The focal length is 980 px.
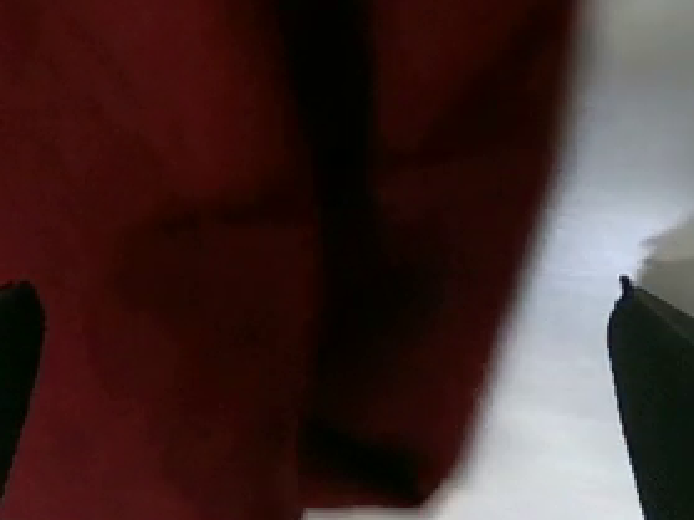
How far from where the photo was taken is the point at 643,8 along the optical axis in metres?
0.129

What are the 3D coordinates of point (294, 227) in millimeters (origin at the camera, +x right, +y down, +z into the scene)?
(-8, -5, 148)

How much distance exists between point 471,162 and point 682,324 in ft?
0.132

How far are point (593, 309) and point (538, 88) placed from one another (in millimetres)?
38

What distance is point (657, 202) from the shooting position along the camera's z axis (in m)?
0.141

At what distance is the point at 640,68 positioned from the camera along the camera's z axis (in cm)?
13.3

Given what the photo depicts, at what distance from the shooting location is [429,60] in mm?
138

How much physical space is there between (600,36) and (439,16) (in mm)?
23

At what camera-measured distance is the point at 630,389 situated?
0.139 meters

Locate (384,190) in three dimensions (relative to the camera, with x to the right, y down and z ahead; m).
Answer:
(0.006, -0.011, 0.154)

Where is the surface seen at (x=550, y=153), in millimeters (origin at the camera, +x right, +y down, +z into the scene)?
(31, -16, 146)

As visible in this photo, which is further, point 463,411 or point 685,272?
point 463,411

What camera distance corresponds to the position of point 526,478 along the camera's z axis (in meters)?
0.179

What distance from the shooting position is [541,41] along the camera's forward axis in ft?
0.442

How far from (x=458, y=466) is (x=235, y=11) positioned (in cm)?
9.8

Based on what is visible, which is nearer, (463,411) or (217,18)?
(217,18)

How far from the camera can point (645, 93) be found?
0.440 ft

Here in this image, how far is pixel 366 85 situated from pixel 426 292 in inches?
1.53

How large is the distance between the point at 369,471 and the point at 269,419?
36 mm

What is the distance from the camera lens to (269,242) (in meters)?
0.150
